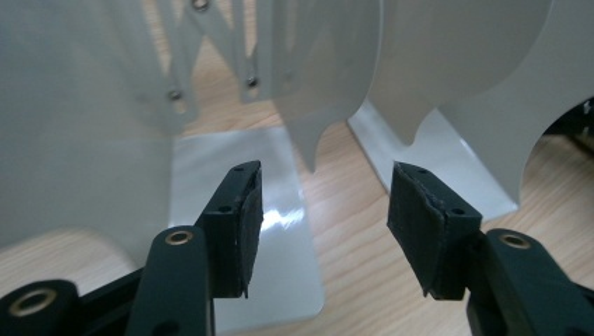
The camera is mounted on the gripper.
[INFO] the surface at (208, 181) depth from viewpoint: 20.5 centimetres
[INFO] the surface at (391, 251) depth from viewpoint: 18.9 centimetres
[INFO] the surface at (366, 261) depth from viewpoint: 18.3 centimetres
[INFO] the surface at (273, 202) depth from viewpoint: 20.1 centimetres
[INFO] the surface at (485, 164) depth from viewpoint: 23.6 centimetres
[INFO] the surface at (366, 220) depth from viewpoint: 20.0 centimetres
